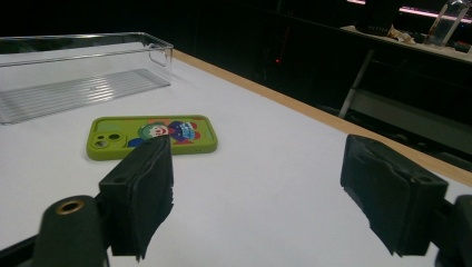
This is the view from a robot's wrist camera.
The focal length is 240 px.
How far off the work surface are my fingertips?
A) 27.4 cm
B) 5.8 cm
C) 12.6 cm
C) 12.6 cm
